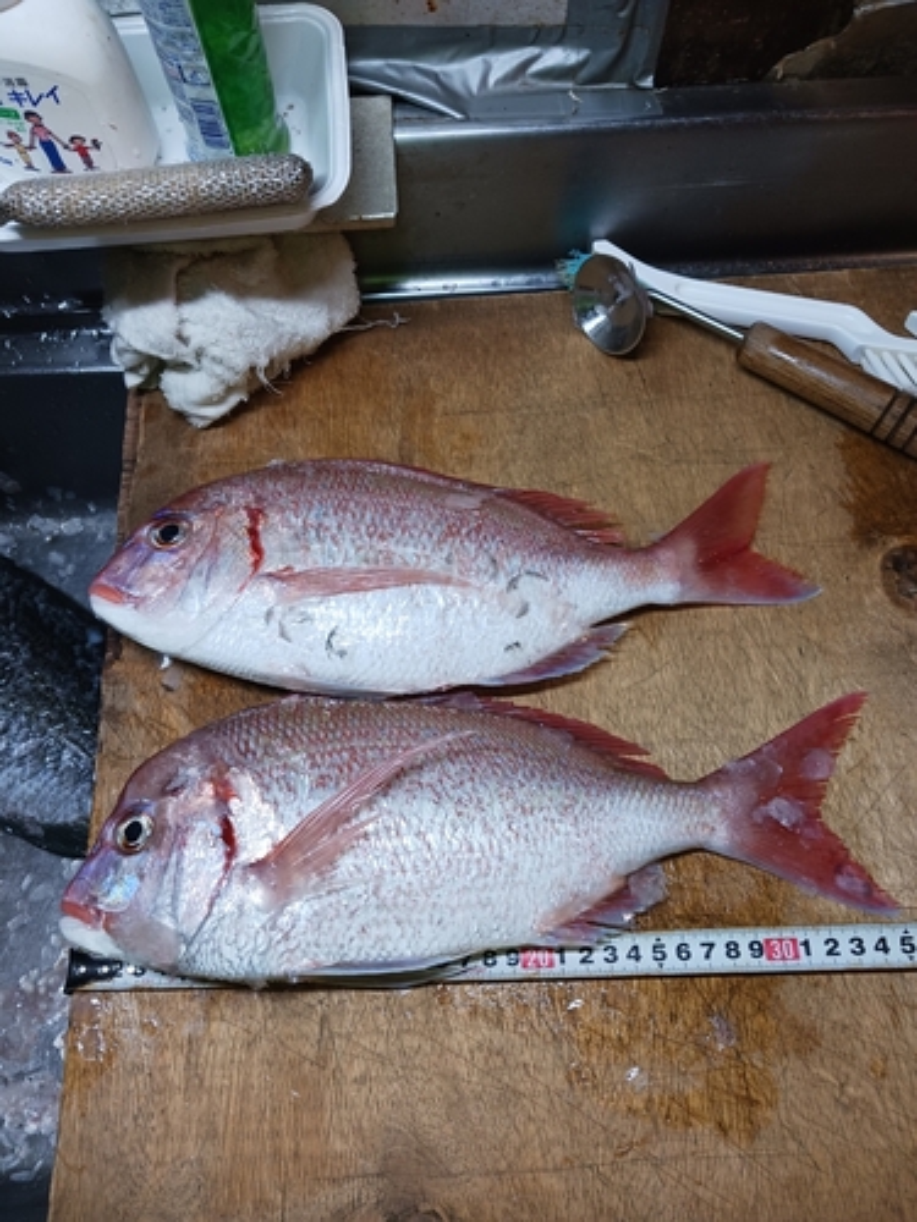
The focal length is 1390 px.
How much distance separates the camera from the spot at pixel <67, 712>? In camera coordinates, the spot at pixel <67, 712> has a depth of 75.2 cm.
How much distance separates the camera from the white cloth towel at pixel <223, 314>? In camera coordinates, the white cloth towel at pixel <223, 314> has a depth of 67.9 cm.
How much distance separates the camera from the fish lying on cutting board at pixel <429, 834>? In camera coordinates, the fish lying on cutting board at pixel <429, 834> has a depth of 58.1 cm.
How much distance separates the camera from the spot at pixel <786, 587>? In camera coordinates, the spot at pixel <786, 587> has a depth of 66.4 cm.
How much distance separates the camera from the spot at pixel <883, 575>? In camera coordinates, the spot at pixel <883, 575> has a depth of 67.9 cm.
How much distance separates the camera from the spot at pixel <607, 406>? In camera coordinates, the spot at pixel <607, 406> has a depth of 72.2 cm.
